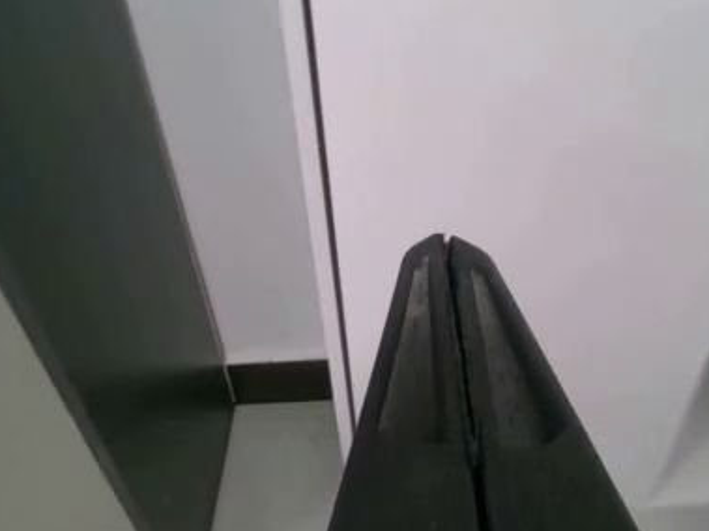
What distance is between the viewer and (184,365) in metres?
0.595

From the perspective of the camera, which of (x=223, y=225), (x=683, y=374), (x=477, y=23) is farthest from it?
(x=223, y=225)

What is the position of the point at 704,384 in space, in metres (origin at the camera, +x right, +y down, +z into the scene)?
(0.329, 0.112, 0.562)

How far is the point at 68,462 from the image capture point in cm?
43.2

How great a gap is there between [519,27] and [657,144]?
0.299 feet

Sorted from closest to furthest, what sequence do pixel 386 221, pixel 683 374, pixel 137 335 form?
pixel 386 221 < pixel 683 374 < pixel 137 335

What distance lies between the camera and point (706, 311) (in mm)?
349

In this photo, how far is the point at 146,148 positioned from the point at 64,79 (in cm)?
12.8

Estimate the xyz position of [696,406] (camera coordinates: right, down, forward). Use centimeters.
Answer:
(31.1, 12.9, 54.4)

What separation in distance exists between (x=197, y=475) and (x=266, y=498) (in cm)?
9.7

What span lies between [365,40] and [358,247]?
104 mm

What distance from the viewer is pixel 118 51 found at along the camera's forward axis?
486mm

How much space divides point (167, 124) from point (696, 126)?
432 mm

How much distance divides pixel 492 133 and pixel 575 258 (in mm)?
90

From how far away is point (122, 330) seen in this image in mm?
469

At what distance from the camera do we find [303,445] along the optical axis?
720 millimetres

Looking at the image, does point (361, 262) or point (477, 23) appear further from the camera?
point (361, 262)

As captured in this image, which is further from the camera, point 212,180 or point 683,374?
point 212,180

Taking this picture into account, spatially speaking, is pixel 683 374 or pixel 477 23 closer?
pixel 477 23

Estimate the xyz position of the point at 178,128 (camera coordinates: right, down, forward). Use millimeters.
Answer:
(-155, -121, 563)

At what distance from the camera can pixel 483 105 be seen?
0.273 metres

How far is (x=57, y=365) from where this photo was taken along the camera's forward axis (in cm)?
38.0

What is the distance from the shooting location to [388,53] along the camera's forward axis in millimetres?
260
